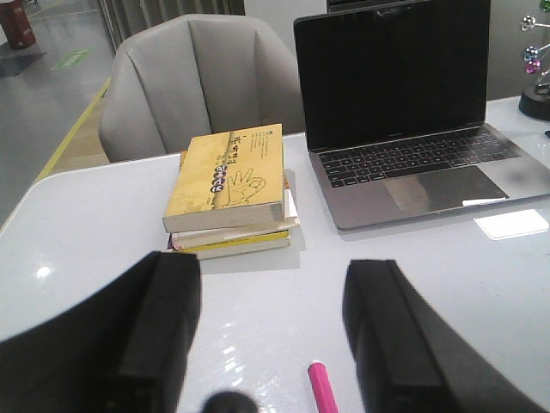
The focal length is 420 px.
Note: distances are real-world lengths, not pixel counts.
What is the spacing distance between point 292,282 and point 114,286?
0.392 meters

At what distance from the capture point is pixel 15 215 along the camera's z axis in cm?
66.0

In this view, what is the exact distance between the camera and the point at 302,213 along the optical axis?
57.4 cm

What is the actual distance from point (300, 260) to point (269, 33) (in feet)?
2.170

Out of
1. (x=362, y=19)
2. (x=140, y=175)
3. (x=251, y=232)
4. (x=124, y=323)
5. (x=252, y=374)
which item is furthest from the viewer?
(x=140, y=175)

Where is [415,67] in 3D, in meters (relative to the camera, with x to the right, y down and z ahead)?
(0.218, -0.186, 0.660)

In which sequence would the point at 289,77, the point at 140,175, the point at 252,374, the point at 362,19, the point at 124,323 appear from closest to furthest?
the point at 124,323 < the point at 252,374 < the point at 362,19 < the point at 140,175 < the point at 289,77

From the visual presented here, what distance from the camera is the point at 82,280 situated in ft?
1.691

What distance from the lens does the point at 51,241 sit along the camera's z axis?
0.593 meters

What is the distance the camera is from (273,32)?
0.999 m

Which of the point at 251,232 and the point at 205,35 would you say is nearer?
the point at 251,232

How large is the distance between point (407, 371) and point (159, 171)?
27.13 inches

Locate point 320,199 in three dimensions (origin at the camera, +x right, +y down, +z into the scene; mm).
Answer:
(64, 17, 597)

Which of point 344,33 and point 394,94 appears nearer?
point 344,33

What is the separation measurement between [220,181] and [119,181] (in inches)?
9.86

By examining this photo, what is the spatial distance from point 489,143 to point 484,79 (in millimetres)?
109

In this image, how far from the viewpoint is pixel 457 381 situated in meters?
0.069

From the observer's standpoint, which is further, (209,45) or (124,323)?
(209,45)

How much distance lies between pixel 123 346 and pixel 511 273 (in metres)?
0.461

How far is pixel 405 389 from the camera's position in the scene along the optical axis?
0.231 feet

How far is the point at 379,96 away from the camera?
672mm

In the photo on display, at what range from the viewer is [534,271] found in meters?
0.442

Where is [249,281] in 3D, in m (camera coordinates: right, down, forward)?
(-0.030, 0.107, 0.480)
